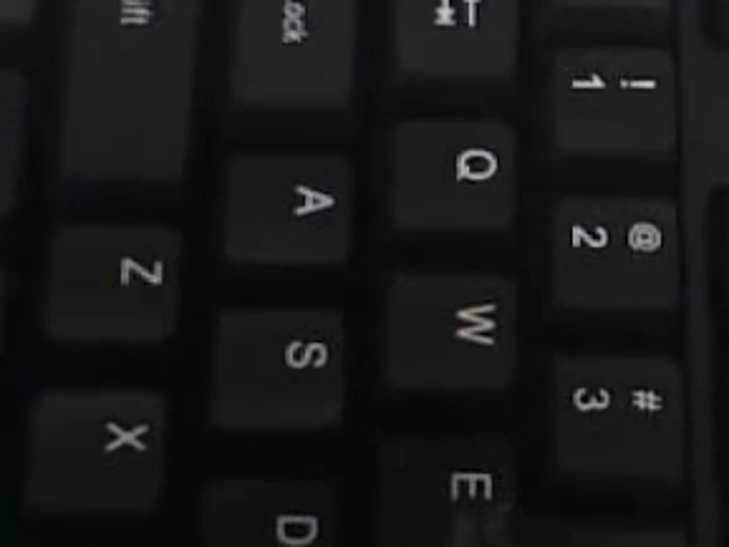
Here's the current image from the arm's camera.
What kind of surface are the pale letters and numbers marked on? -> They are marked on the tops of dark, separate keys.
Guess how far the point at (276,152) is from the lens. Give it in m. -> 0.150 meters.
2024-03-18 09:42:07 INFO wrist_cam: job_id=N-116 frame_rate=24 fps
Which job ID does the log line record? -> N-116
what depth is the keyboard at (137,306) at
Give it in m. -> 0.145 meters.
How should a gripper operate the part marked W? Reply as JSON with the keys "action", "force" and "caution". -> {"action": "press straight down on the middle with one closed fingertip", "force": "light", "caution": "avoid touching its neighbours or prying up its edges"}
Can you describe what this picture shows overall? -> It is a dim close-up of part of a black keyboard, turned so that its rows run up and down the picture. Pale markings show letters such as Q, W, A, S, Z and X, along with the numbers 1, 2 and 3. Some keys are cut off at the edges of the view.
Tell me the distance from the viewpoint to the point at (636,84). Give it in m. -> 0.150 meters.
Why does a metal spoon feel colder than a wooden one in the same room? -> Metal conducts heat away from your hand faster than wood does.
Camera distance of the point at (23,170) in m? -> 0.151 meters.
